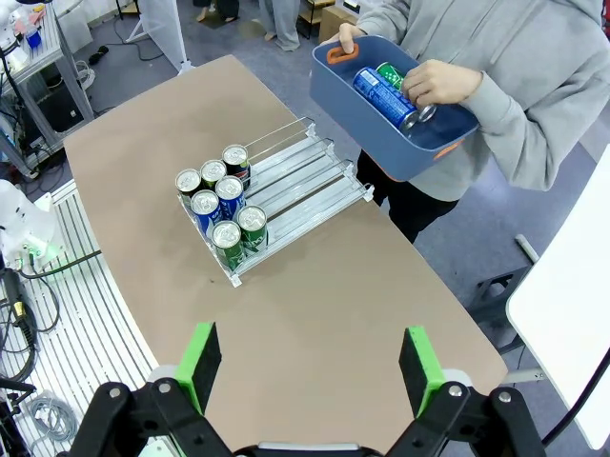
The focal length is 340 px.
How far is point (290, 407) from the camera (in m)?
0.600
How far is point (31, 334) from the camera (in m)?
0.690
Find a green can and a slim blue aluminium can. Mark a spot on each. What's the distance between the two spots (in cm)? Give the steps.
Green can: at (225, 233), depth ~ 58.0 cm
Slim blue aluminium can: at (204, 202), depth ~ 59.8 cm
Gap across the image ~ 7.2 cm
Depth gap = 59.8 - 58.0 = 1.8 cm
Straight-line distance = sqrt(gap across the image**2 + depth gap**2) = sqrt(7.2**2 + 1.8**2) = 7.4 cm
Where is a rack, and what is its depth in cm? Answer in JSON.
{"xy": [301, 185], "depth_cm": 79.0}
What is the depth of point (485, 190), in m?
1.953
